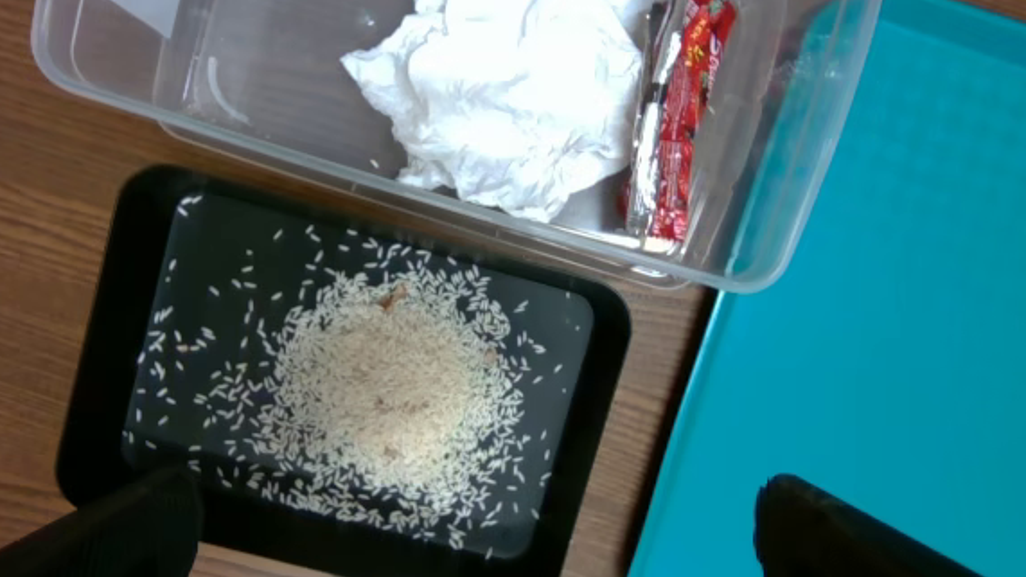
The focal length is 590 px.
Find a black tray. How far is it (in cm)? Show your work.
Pixel: (214, 234)
Opposite edges: (90, 327), (591, 463)
Apparent span = √((591 - 90)² + (463 - 327)²) = 519 px
Physical span ≈ 28.0 cm
Distance = focal length · physical span / apparent span = 590 · 28.0 / 519 = 31.8 cm
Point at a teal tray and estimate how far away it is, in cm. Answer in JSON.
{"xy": [872, 385], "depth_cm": 34.7}
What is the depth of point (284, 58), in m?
0.322
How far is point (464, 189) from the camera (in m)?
0.302
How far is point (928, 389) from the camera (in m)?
0.348
